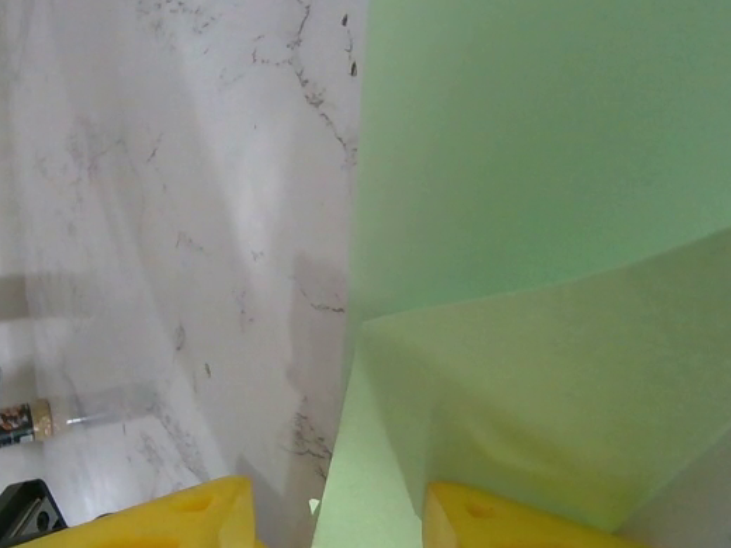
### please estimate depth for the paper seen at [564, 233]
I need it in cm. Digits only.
7.8

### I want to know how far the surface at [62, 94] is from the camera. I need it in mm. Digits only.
330

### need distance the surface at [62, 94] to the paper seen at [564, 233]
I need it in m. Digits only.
0.345

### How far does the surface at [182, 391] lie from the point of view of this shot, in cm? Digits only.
20.8

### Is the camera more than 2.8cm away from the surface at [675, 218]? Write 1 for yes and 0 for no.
1

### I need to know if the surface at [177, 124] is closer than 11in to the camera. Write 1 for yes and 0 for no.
1

